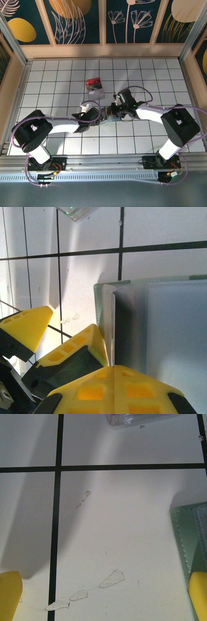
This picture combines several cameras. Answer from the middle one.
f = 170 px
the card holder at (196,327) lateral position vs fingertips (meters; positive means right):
0.05
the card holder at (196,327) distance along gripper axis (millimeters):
16
